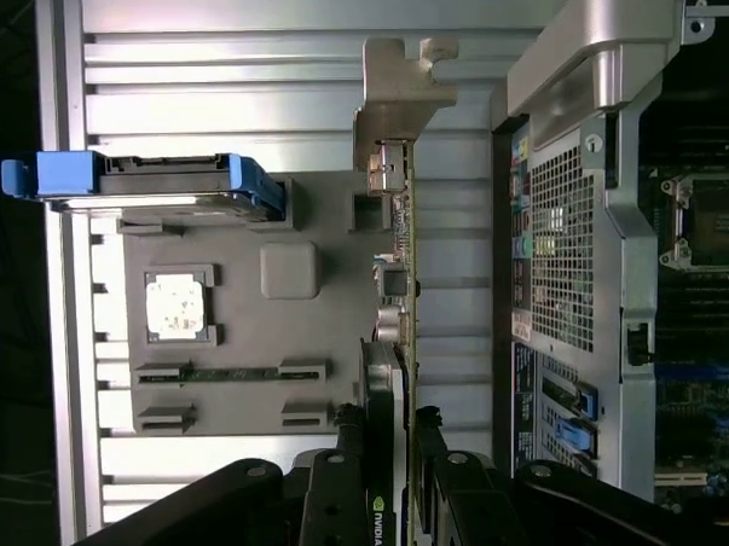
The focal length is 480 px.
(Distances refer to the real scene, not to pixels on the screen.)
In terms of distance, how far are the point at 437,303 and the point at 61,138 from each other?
1.092 feet

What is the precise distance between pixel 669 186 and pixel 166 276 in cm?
39.2

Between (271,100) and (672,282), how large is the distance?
1.135ft

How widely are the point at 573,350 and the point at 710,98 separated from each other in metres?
0.245

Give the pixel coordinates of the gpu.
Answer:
[393,288]

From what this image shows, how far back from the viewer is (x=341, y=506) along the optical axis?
0.087 m

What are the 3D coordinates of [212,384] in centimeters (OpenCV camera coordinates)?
(-11.3, 8.3, 35.1)

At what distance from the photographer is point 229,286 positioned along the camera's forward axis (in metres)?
0.378

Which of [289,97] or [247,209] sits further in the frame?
[289,97]

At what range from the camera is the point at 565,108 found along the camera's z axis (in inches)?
10.79

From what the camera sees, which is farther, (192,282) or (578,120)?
(192,282)

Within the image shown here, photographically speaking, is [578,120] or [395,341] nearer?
[395,341]

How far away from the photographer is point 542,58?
268 millimetres

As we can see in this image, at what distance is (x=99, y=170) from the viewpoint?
0.745 ft

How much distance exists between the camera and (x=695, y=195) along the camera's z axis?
36.6cm

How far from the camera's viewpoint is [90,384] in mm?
387

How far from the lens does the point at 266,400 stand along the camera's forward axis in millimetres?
381

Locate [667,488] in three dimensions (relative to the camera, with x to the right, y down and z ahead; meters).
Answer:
(0.241, 0.171, 0.372)
